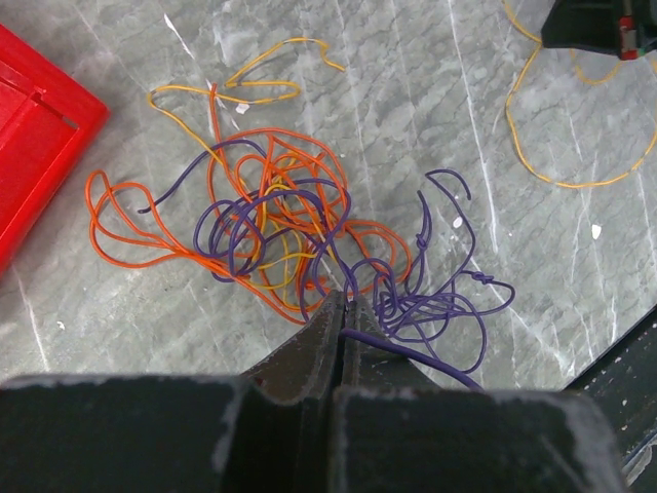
Input: From where this photo was taken, how far away is the point at (x=593, y=178) in centimeters? Format: JSON
Output: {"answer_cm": 29.2}
Input: Assess if the point at (x=477, y=21) is at a larger distance from the camera than the point at (x=303, y=136). Format: JSON
Output: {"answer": true}
Input: Give the depth of the point at (x=304, y=279) relative to the camera. I need it in centimeters. Format: JSON
Output: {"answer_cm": 24.7}
Input: How far is the point at (x=115, y=338) from me, looking through this camera in centimeters? Format: JSON
Output: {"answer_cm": 23.1}
Input: Straight-line distance, the point at (x=477, y=21) to the point at (x=304, y=279) in centimeters? Format: JSON
Output: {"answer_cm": 20.1}
Input: Tell me if the point at (x=494, y=91) is nearer to the camera than 70 cm. Format: JSON
Output: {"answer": true}
Input: How far off is the point at (x=127, y=231) from whoever took this picture in centimeters? Format: JSON
Output: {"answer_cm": 23.4}
